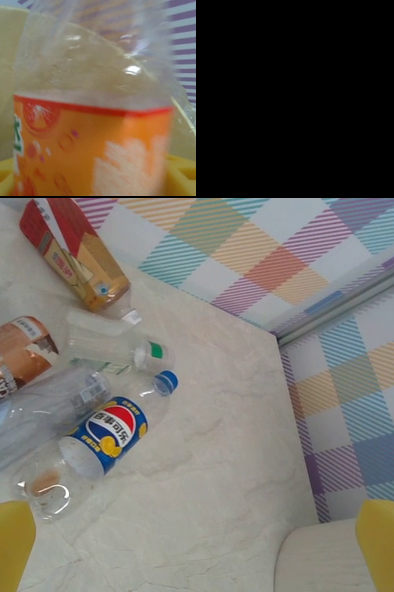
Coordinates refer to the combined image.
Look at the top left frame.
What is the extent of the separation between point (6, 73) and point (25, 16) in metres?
0.068

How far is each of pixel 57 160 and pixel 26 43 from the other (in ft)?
0.375

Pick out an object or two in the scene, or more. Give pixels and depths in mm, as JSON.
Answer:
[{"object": "blurred orange-labelled bottle", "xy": [93, 139], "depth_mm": 50}]

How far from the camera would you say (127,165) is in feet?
0.169

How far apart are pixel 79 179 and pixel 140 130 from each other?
0.99 inches

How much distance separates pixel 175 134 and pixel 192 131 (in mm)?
14

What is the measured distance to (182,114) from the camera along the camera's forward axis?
4.13 inches

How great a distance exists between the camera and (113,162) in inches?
1.97

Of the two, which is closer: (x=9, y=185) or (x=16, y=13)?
(x=9, y=185)

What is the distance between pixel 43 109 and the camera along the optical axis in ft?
0.174

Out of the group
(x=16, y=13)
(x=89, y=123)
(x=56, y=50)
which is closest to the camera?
(x=89, y=123)

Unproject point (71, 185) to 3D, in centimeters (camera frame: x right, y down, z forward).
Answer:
(-0.8, 2.7, 4.9)

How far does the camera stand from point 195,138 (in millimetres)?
101

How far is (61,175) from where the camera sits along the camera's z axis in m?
0.050

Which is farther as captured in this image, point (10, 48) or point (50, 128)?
point (10, 48)

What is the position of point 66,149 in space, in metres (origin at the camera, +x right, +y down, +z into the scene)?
(-0.010, 0.016, 0.050)

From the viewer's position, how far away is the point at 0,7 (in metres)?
0.105
